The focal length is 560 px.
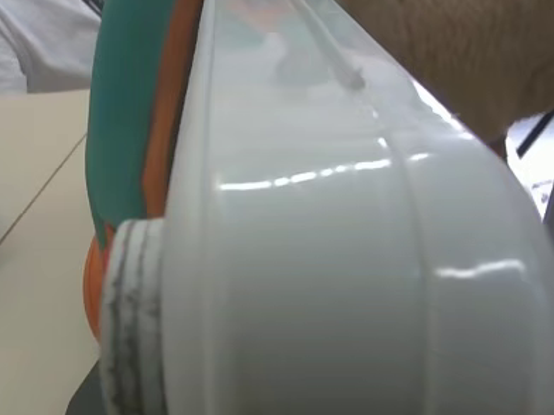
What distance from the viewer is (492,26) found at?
174 millimetres

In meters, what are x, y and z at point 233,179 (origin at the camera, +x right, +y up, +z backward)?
(-0.004, 0.003, -0.057)

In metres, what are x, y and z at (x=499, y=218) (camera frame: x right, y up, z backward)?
(0.021, -0.001, -0.056)

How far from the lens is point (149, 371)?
0.056 metres

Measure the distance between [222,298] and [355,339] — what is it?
0.013m

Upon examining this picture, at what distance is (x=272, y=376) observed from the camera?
0.050 meters

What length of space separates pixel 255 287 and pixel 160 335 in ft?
0.041

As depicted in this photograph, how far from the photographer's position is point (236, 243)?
53 millimetres

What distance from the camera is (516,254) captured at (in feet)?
0.177

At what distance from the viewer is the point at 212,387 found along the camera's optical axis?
5.0 cm

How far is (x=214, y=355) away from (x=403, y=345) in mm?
17

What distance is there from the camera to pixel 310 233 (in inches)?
2.10

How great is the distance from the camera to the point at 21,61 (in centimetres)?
89.0

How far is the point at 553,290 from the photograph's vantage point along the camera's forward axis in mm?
54

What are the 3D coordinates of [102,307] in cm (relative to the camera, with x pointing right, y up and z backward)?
(-1.9, -1.1, -5.8)

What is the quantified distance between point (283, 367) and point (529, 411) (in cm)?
2.2
